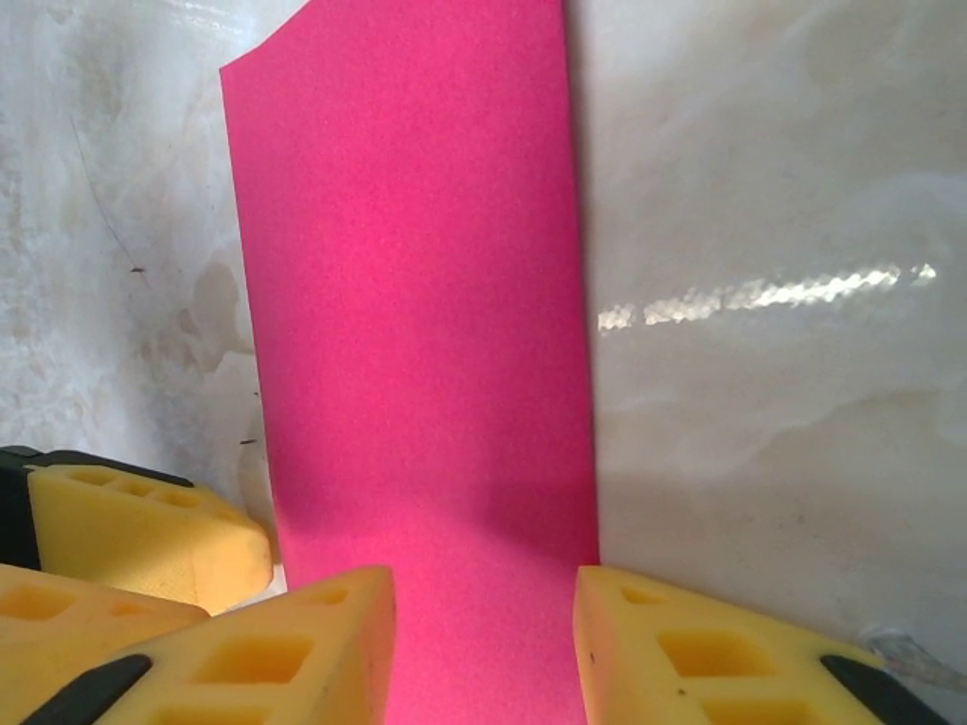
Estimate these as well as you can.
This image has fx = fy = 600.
- how far forward must the claw go to be level with the pink paper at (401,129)
Reply in plain English.
- That'd be 4.0 cm.
- Figure out whether the pink paper lies left or right of the hand. Reply in plain English.
- I'd say left.
- From the gripper's perspective, how far above or below its aim is the pink paper? Reply in plain English.
- I'd say 6.5 cm up.
